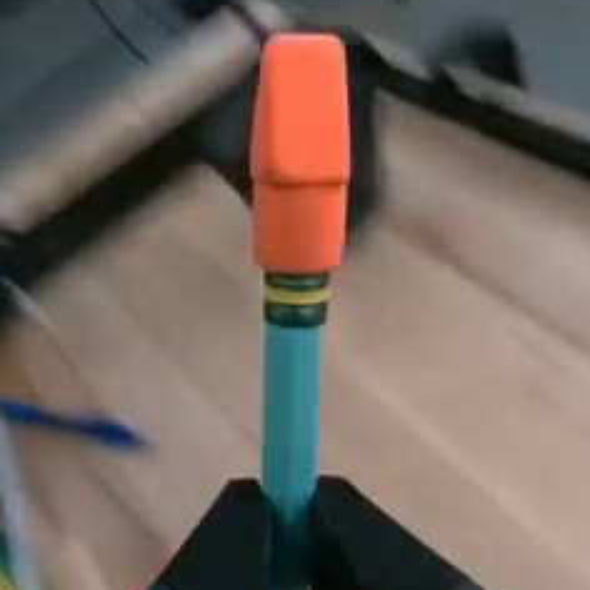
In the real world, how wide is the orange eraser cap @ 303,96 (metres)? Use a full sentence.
A grasp on the orange eraser cap @ 303,96 requires a jaw opening of about 0.010 metres.
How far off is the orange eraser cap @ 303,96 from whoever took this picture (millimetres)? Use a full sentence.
Relative to the camera, the orange eraser cap @ 303,96 sits at a depth of 88 millimetres.
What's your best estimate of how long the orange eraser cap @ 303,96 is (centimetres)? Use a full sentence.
At full length, the orange eraser cap @ 303,96 measures close to 2.6 centimetres.
